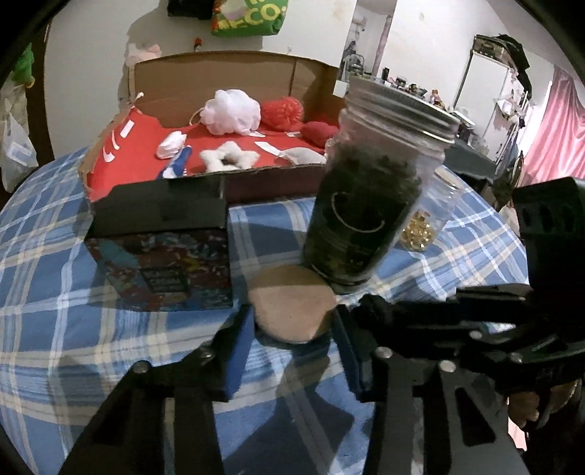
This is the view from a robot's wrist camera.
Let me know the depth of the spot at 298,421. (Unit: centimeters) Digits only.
9.1
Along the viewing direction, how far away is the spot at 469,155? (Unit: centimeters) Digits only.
93.6
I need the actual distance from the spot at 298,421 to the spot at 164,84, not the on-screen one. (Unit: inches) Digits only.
17.3
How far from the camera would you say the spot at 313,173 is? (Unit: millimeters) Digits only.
188
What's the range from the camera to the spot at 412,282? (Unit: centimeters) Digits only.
16.7
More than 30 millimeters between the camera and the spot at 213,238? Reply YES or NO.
YES
